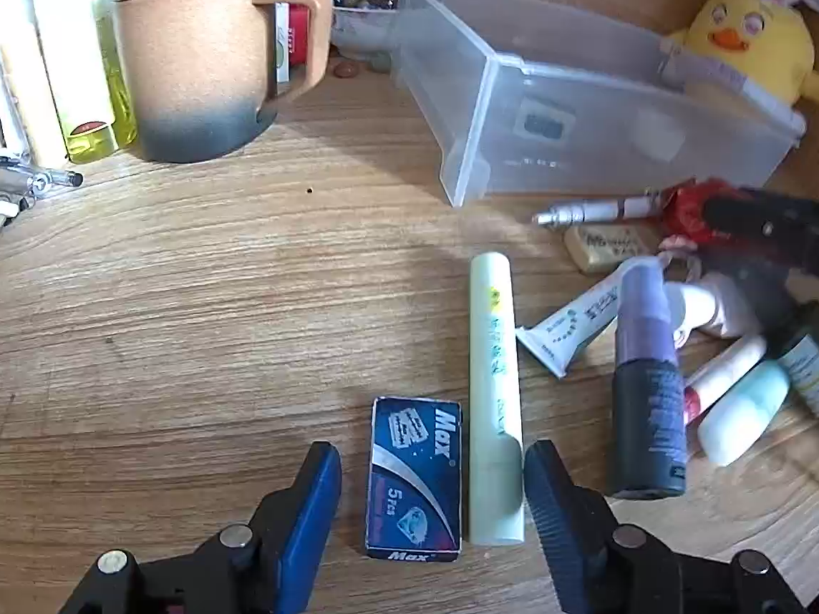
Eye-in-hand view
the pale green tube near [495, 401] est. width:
0.6 inches
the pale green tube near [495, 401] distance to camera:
5.1 inches
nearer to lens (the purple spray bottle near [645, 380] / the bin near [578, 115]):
the purple spray bottle
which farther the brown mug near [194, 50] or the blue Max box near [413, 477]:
the brown mug
